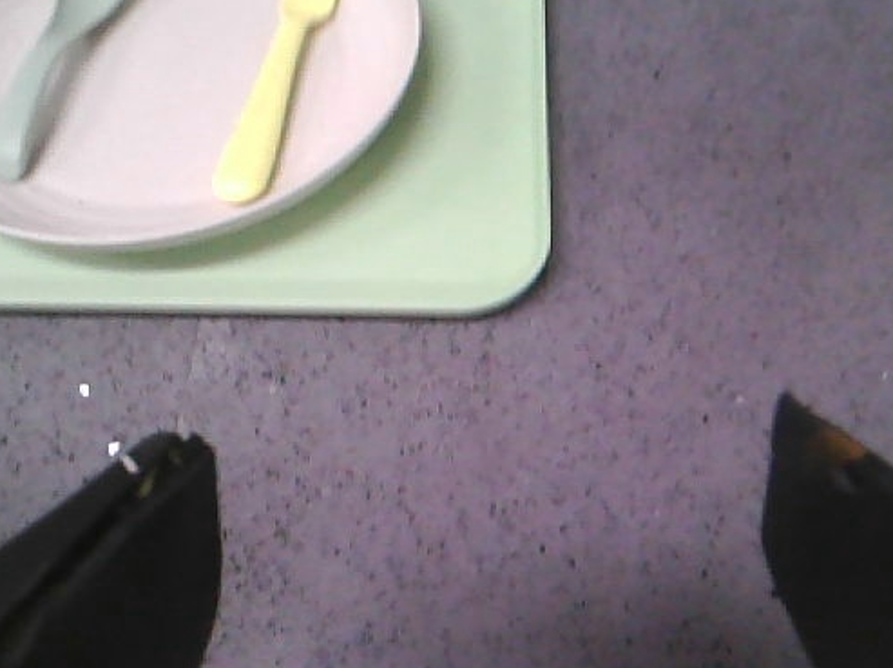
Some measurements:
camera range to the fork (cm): 40
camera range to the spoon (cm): 40
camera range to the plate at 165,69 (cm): 40
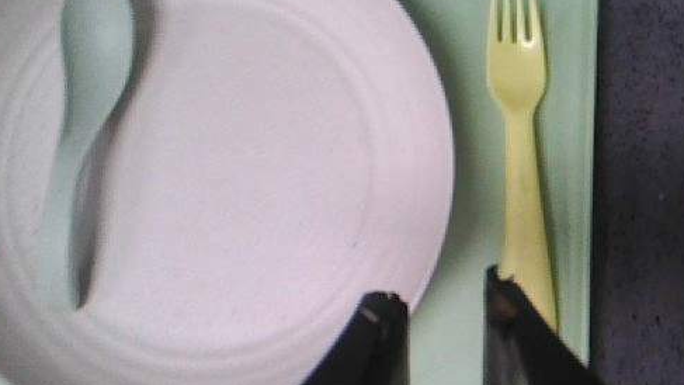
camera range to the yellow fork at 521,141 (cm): 29
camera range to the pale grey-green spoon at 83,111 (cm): 30
